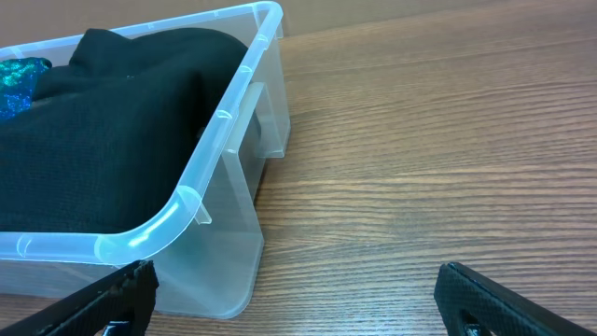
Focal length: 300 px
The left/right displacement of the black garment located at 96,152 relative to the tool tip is 11.6 cm left.
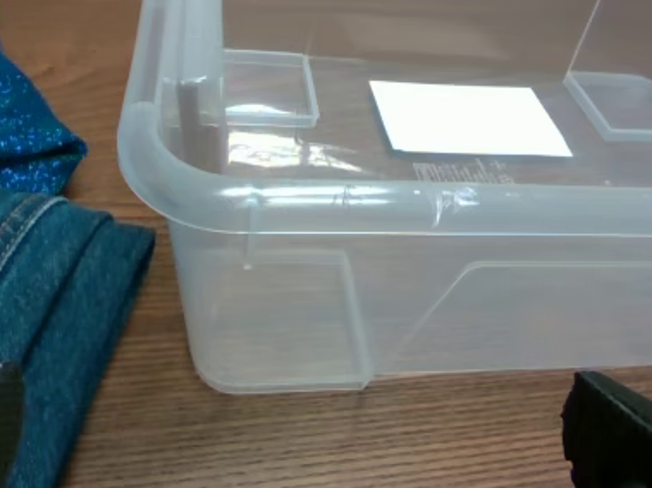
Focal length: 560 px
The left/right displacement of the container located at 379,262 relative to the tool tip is 2.6 cm right.
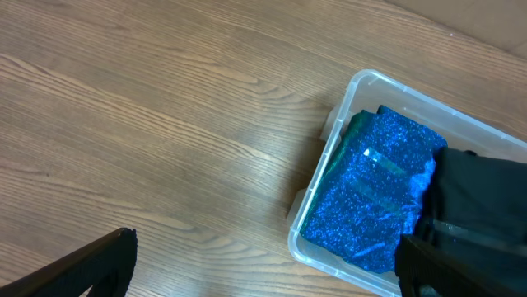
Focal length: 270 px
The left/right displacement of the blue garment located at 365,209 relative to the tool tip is 13.5 cm right.
